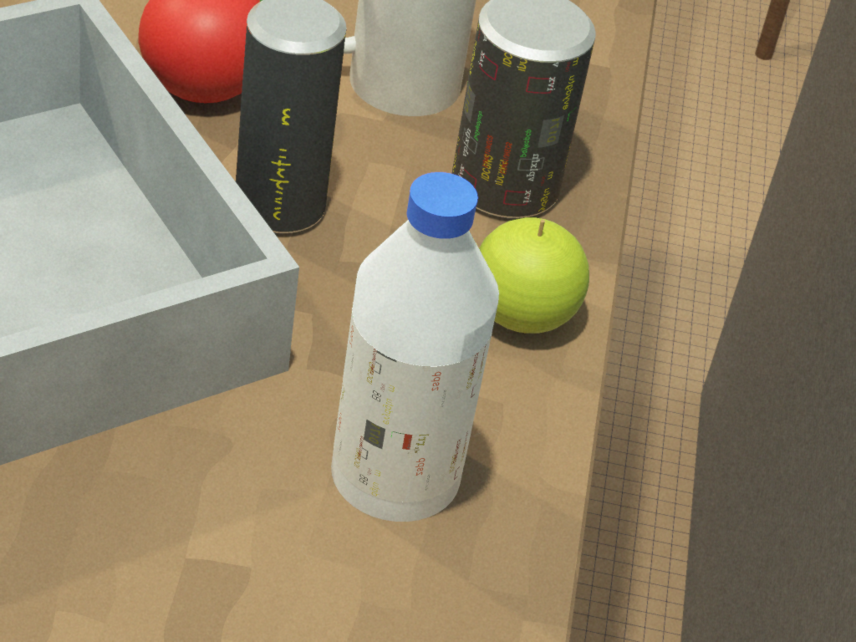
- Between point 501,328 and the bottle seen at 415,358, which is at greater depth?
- point 501,328
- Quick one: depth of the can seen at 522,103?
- around 103.5 centimeters
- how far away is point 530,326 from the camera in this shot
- around 100.5 centimeters
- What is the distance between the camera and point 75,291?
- around 100.5 centimeters
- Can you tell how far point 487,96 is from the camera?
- around 104.4 centimeters
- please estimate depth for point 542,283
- around 98.9 centimeters
